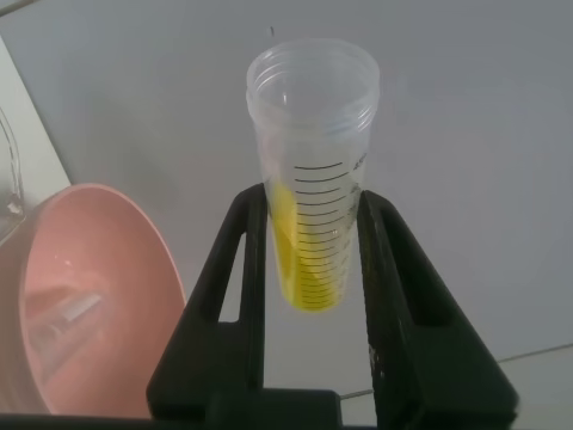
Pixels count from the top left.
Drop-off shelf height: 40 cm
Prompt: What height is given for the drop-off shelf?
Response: The drop-off shelf height is given as 40 cm.

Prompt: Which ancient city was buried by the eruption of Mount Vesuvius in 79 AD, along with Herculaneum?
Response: Pompeii was buried by that eruption along with Herculaneum.

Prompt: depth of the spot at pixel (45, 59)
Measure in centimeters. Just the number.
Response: 29.0

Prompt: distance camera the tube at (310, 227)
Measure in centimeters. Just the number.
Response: 12.6

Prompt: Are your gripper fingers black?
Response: Yes, my gripper fingers are black.

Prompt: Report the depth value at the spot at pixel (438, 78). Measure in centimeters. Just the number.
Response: 28.8

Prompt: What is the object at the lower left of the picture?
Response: It is a pink, rounded container with a translucent item inside it.

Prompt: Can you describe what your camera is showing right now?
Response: My black gripper fingers are holding a clear plastic tube with black markings and something yellow in it, above a grey surface with a pink container to the left.

